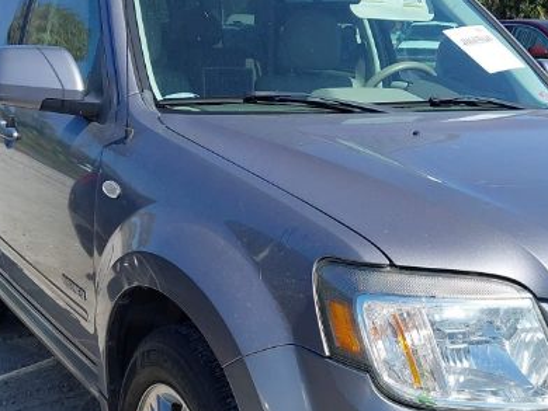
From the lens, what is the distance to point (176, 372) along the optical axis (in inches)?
94.5

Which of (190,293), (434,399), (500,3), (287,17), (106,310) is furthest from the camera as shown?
(500,3)

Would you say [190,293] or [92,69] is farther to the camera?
[92,69]

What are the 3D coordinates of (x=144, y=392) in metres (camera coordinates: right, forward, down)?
(-0.34, 2.64, 0.49)

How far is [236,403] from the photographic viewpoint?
2203mm

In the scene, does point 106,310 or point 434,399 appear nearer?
point 434,399

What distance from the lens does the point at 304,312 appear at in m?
2.06

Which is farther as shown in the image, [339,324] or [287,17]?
[287,17]

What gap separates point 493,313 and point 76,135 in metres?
1.68

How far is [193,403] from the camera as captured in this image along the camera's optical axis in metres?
2.32

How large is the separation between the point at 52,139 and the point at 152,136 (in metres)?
0.68

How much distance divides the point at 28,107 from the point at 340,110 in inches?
37.7

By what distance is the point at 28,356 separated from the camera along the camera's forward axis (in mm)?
4843

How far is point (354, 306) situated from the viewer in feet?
6.49

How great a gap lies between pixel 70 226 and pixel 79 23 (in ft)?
2.42

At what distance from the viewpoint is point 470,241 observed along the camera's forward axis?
2.02 metres

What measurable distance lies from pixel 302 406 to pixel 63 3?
217 cm

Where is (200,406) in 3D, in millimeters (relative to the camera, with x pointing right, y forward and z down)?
(-170, 2290, 463)

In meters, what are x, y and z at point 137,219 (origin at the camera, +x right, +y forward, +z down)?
(-0.36, 2.69, 0.04)

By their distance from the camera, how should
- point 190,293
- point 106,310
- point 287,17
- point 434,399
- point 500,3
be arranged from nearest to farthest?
point 434,399 < point 190,293 < point 106,310 < point 287,17 < point 500,3

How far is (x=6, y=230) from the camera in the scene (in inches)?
158

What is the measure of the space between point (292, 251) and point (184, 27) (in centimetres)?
135

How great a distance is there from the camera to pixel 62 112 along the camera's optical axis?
3.19 metres
